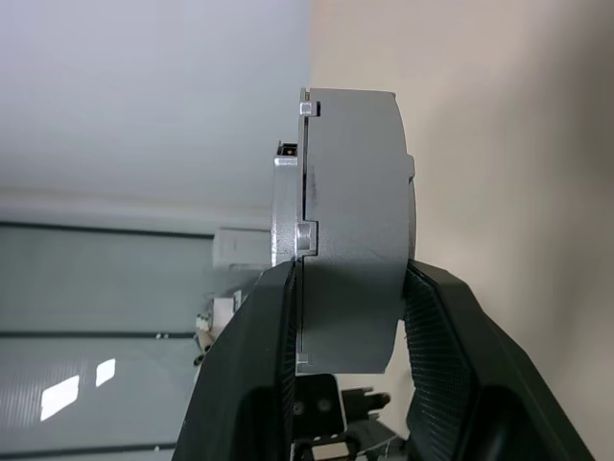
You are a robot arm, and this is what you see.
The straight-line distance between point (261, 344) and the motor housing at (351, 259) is 33 mm.
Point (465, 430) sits 64 mm from the camera.
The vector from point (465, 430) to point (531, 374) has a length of 15 mm.
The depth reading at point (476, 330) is 67 mm.
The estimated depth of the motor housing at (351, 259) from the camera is 89 mm.
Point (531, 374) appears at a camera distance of 63 mm.
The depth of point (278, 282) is 79 mm.
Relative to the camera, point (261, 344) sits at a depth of 65 mm.
